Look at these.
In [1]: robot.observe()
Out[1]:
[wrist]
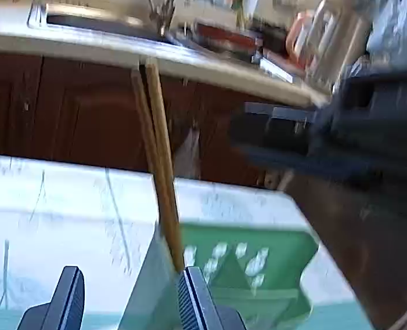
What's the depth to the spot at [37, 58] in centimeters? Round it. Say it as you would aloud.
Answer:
sixty-nine centimetres
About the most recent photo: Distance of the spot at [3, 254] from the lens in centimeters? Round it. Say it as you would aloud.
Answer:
thirty centimetres
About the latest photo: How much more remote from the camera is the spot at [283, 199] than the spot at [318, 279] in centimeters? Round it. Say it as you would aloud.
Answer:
seventeen centimetres
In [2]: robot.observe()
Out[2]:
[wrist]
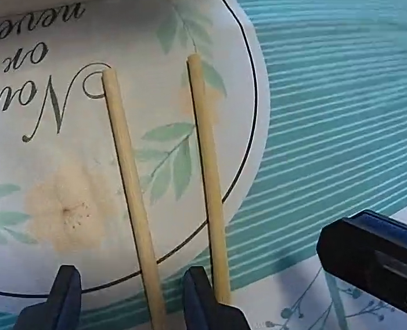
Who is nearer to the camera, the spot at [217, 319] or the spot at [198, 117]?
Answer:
the spot at [217, 319]
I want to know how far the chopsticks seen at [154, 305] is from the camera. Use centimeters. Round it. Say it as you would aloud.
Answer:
thirteen centimetres
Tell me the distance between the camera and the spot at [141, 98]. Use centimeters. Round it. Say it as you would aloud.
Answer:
fifteen centimetres
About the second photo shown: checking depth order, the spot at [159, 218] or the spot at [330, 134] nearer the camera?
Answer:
the spot at [159, 218]
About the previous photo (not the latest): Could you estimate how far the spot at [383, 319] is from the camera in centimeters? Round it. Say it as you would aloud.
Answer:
seventy-three centimetres
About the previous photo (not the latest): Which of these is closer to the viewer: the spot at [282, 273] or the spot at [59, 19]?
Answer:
the spot at [282, 273]
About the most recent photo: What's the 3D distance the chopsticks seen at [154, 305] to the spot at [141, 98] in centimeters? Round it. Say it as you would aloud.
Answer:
nine centimetres
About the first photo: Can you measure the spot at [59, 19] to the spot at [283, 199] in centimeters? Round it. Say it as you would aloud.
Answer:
seventy-seven centimetres
